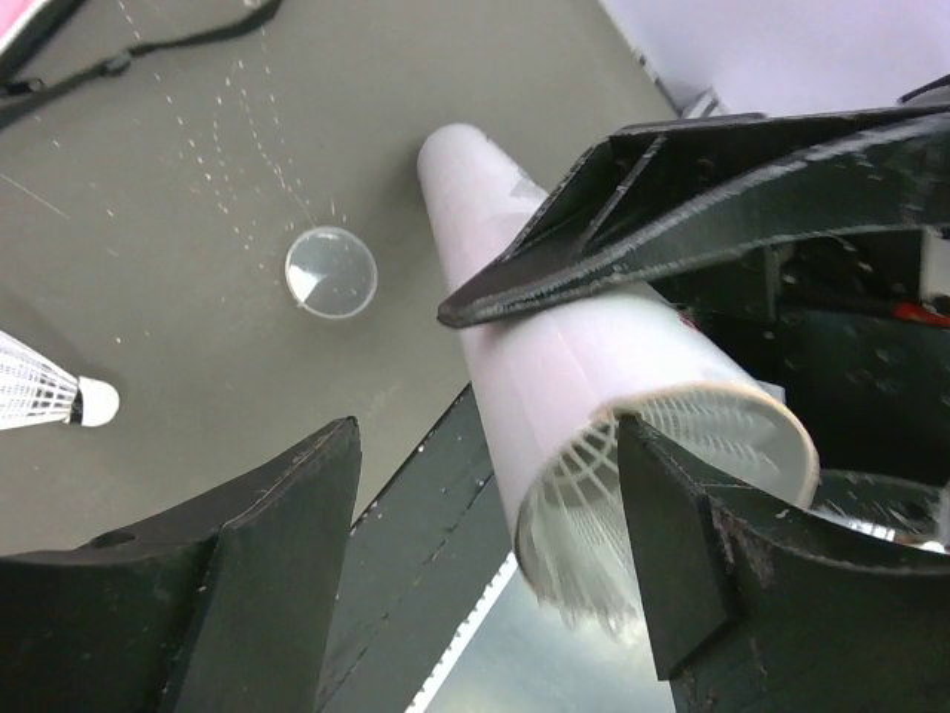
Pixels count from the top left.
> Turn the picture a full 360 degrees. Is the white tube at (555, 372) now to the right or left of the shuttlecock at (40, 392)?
right
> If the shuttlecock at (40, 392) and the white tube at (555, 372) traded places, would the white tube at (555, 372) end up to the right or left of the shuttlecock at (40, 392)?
left
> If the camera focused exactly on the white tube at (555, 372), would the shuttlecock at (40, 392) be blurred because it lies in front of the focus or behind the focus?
behind the focus
